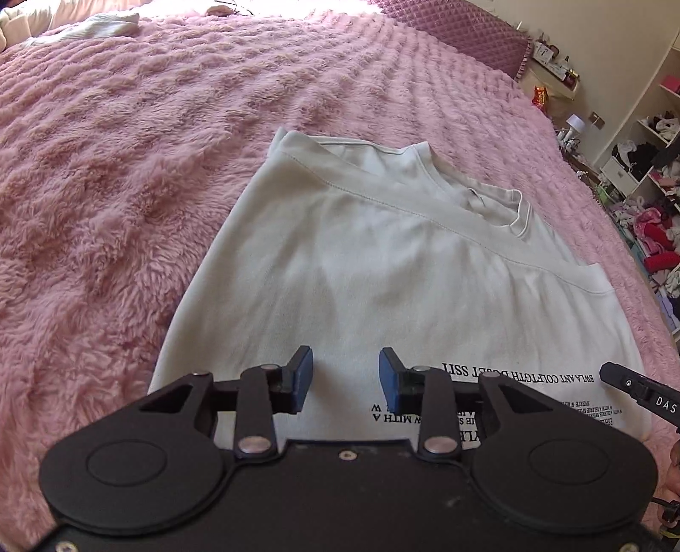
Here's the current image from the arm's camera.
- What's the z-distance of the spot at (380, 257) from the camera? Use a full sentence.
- The spot at (380, 257) appears at a camera distance of 0.219 m.
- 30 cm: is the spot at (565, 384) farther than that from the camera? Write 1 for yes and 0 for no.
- 0
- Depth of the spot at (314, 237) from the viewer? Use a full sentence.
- The spot at (314, 237) sits 0.212 m from the camera.
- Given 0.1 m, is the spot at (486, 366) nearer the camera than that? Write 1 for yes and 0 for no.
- 0
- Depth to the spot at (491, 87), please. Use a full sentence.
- Looking through the camera, the spot at (491, 87) is about 1.249 m away.
